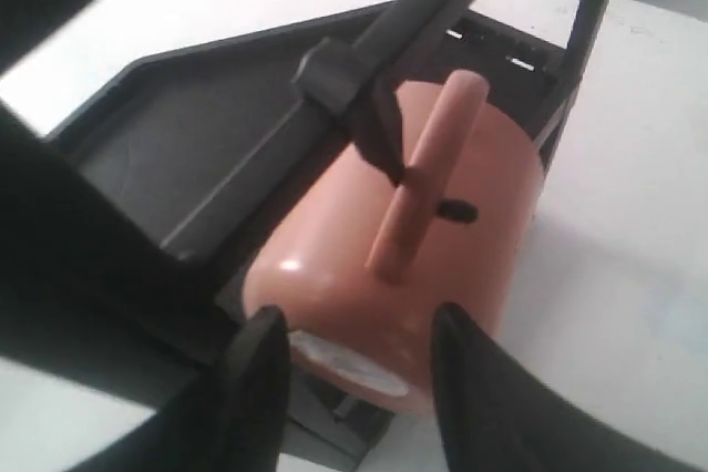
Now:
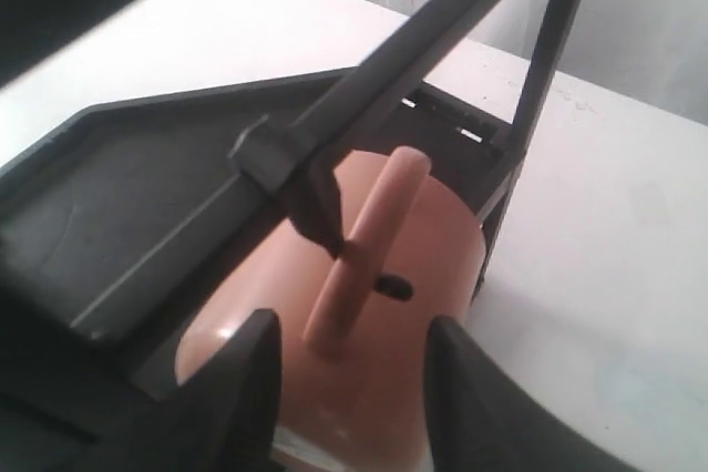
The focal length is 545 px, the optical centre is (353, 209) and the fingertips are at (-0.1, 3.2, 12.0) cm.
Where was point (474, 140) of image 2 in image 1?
[526, 68]
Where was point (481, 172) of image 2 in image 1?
[535, 100]
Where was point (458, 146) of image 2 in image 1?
[510, 75]
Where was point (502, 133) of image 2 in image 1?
[556, 59]
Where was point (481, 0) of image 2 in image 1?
out of view
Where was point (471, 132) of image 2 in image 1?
[522, 61]
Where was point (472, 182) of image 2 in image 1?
[526, 110]
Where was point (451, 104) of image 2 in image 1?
[501, 32]
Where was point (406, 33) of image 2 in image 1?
out of view
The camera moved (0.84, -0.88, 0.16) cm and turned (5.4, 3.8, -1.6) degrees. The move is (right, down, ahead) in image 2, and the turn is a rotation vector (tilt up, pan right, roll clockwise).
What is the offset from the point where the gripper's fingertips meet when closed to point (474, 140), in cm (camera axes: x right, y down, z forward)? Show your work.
Match in image 1: (526, 68)
Lens distortion: small, but the point shifts too little to triangulate reliably
Depth ~ 30.8 cm
Right of the camera = (x - centre x) * depth / focal length = (474 - 353) * 30.8 / 545 = 6.8 cm
Down from the camera = (y - centre y) * depth / focal length = (140 - 209) * 30.8 / 545 = -3.9 cm
From the fingertips = (right, down, depth) - fingertips = (6.8, -3.9, 30.8) - (-0.1, 3.2, 12.0) = (6.9, -7.1, 18.8) cm
Between the fingers? no
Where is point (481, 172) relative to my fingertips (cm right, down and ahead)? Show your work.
Match in image 1: (535, 100)
Lens distortion: small
Corrected for the turn = (535, 100) rotated by (-5.4, -3.8, 1.6) degrees = (496, 159)
Parallax in x = 496 - 481 = 15 px
Pixels from centre = 496 - 353 = 143 px
Depth = (focal length * move right - pixels from centre * move ahead) / parallax = (545 * 0.84 - 143 * 0.16) / 15 = (457.8 - 22.88) / 15 = 434.92 / 15 = 29.0 cm
Right of the camera = (x - centre x) * depth / focal length = (481 - 353) * 29.0 / 545 = 6.8 cm
Down from the camera = (y - centre y) * depth / focal length = (172 - 209) * 29.0 / 545 = -2.0 cm
From the fingertips = (right, down, depth) - fingertips = (6.8, -2.0, 29.0) - (-0.1, 3.2, 12.0) = (6.9, -5.2, 17.0) cm
Between the fingers? no
